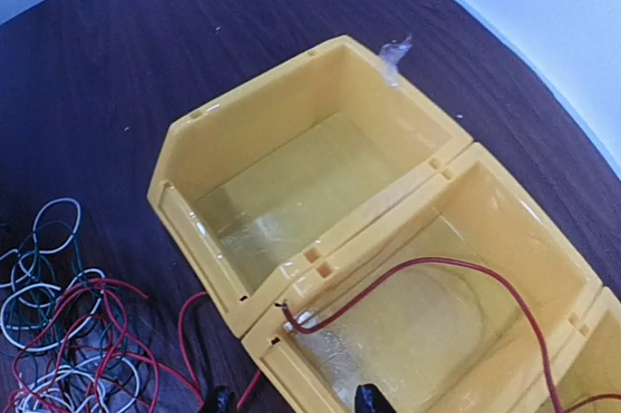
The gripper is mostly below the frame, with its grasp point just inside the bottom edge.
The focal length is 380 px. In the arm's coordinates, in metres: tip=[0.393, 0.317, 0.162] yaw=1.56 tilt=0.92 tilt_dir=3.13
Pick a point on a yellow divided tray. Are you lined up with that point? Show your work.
Yellow divided tray: pixel (322, 176)
Spot straight below the gripper: (298, 399)
Error right in the picture ~ 0.022 m
Error up in the picture ~ 0.160 m
Picture right, in the arm's axes = (cos(yaw), sin(yaw)) = (cos(1.56), sin(1.56)) = (0.011, 1.000)
Picture up, in the arm's axes = (-sin(yaw), cos(yaw)) = (-1.000, 0.011)
Move = error right * picture right + error up * picture up = 0.022 * (0.011, 1.000) + 0.160 * (-1.000, 0.011) = (-0.160, 0.024) m
Target = tip + move = (0.393, 0.317) + (-0.160, 0.024) = (0.233, 0.341) m
Length of the move = sqrt((-0.160)**2 + 0.024**2) = 0.162 m
Lined up (within 0.02 m)? 0.162 >= 0.02, so no
